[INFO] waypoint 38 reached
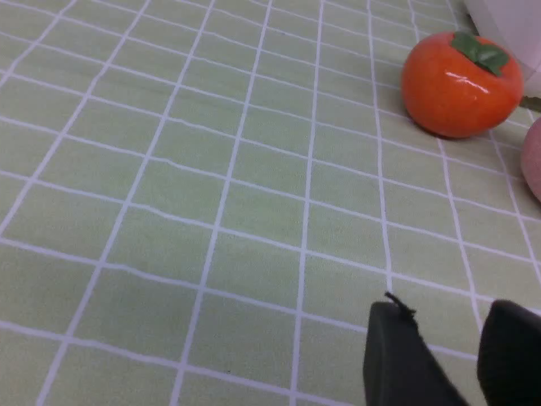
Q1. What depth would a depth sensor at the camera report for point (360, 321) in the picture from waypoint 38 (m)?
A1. 0.246

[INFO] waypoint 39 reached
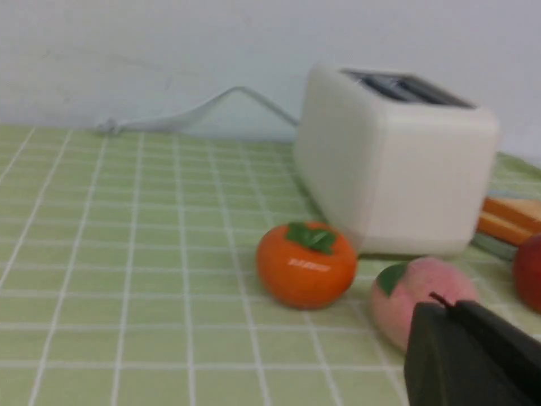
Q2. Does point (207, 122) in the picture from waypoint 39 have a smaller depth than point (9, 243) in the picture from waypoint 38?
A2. no

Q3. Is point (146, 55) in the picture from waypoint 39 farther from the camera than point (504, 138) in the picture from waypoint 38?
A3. yes

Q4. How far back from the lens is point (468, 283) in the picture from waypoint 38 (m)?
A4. 0.284

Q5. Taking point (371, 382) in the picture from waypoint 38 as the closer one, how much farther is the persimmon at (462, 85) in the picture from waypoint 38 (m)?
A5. 0.233

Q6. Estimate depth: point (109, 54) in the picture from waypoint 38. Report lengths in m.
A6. 0.341

